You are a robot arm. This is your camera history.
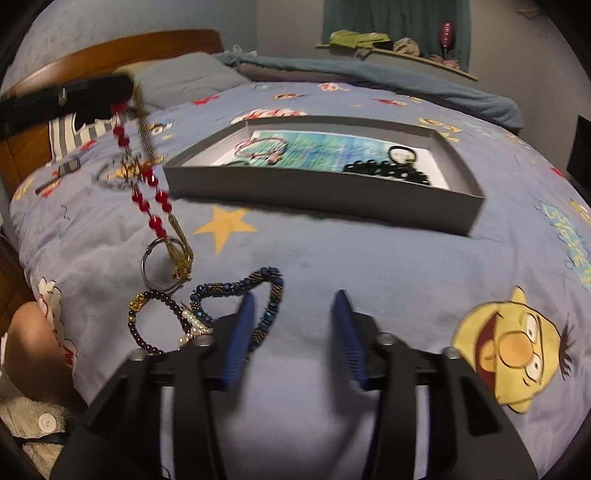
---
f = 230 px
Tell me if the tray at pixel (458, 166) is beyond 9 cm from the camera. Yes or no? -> Yes.
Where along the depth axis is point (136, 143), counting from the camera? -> Approximately 40.5 cm.
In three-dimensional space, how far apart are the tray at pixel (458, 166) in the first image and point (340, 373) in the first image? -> Approximately 21.1 cm.
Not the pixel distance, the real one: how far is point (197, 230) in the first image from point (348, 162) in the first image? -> Approximately 17.4 cm.
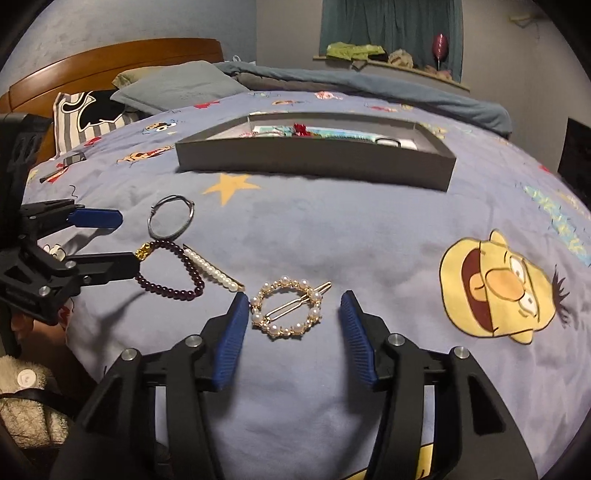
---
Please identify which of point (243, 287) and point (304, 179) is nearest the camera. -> Point (243, 287).
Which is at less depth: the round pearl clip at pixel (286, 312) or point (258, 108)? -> The round pearl clip at pixel (286, 312).
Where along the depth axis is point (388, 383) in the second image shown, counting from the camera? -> Approximately 6.1 cm.
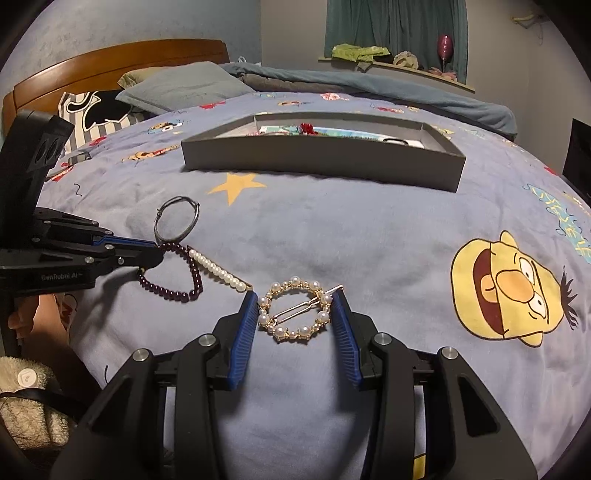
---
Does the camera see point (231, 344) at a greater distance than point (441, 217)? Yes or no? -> No.
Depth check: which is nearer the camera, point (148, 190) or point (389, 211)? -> Point (389, 211).
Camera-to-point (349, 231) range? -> Approximately 14.3 cm.
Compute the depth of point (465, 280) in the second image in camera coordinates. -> Approximately 11.1 cm.
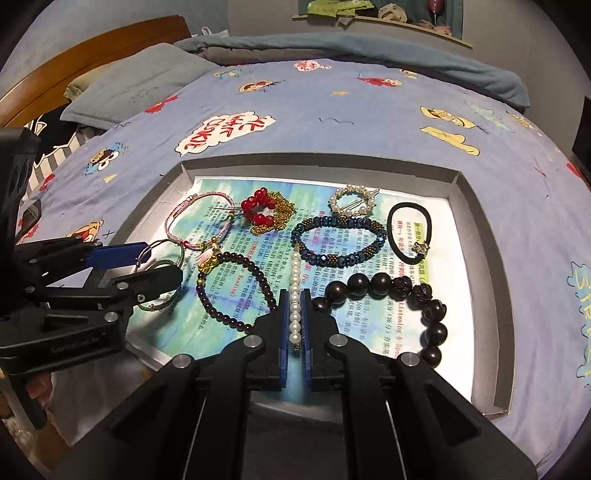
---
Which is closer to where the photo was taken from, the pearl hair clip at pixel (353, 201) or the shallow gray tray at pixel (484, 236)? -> The shallow gray tray.
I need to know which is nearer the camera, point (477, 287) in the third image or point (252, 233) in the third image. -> Point (477, 287) in the third image.
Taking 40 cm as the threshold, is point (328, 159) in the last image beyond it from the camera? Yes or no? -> No.
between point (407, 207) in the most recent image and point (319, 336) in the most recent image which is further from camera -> Point (407, 207) in the most recent image.
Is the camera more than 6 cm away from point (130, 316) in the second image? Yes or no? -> Yes.
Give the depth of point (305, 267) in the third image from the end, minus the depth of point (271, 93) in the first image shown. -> -57.0 cm.
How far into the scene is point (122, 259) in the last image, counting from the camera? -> Approximately 14.4 cm.
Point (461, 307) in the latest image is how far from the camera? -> Approximately 11.7 cm.
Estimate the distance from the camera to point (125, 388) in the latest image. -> Approximately 10.8 cm.
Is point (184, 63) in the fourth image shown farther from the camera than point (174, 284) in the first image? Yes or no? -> Yes.
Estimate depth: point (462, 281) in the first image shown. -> Approximately 11.4 cm.
